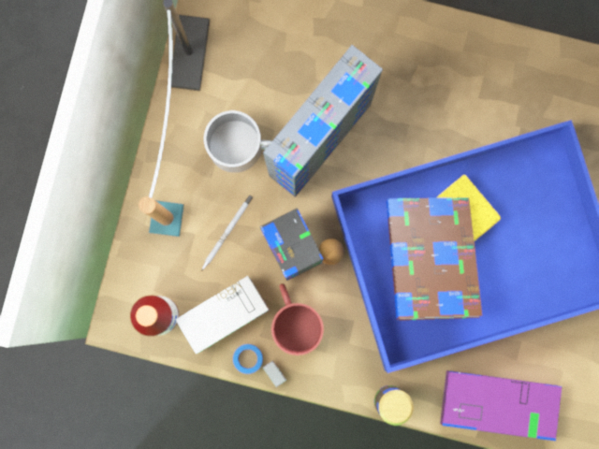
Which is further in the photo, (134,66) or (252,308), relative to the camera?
(134,66)

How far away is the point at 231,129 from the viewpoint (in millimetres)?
1991

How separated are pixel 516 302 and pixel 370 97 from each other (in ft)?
1.383

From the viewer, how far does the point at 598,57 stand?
2003 mm

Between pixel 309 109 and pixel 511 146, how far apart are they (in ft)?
1.475

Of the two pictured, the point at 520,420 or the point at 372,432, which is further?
the point at 372,432

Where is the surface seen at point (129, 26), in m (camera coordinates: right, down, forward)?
(-0.274, -0.319, 1.934)

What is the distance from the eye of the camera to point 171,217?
194.4cm

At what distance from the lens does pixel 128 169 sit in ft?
7.434

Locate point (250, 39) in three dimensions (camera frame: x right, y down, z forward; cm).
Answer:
(-8.2, -30.9, 200.6)

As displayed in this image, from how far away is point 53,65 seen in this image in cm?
287.7

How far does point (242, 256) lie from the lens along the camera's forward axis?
6.495 feet

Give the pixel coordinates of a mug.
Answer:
(296,326)

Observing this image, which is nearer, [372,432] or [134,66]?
[134,66]

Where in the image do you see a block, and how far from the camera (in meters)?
(274, 373), 1.940 meters

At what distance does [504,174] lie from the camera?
1.986 m

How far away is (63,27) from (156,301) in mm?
1250

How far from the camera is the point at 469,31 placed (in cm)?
200.7

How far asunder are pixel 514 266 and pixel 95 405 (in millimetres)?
1237
